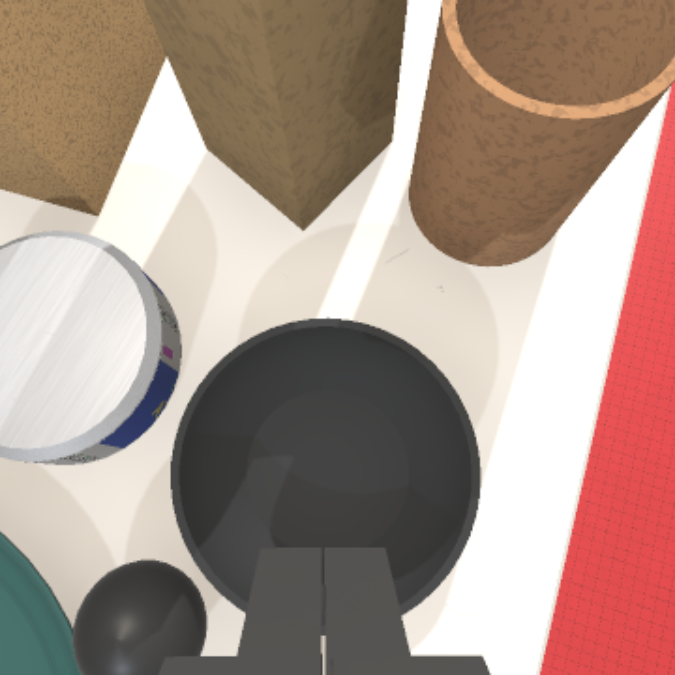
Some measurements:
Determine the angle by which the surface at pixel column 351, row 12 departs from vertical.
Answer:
0 degrees.
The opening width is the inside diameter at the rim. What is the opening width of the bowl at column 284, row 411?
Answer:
94 millimeters.
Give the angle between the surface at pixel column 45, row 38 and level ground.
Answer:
90 degrees.
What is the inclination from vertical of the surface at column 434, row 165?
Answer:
0 degrees.
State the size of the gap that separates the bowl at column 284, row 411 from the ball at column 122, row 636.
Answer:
11 millimeters.
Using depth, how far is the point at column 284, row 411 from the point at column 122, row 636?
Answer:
91 millimeters.
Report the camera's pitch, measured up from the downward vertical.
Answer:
14 degrees.
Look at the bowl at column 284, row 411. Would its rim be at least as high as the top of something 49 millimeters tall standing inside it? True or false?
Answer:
False.
